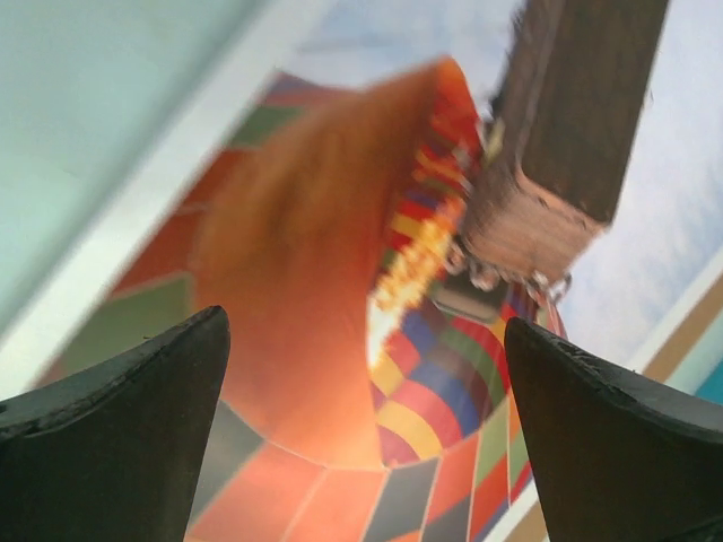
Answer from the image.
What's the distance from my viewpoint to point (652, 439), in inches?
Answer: 2.8 in
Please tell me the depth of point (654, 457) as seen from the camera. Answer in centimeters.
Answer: 7.0 cm
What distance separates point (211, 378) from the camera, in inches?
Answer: 5.5 in
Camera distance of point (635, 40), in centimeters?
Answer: 22.2 cm
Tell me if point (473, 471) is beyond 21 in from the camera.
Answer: nope
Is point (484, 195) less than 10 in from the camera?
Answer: yep
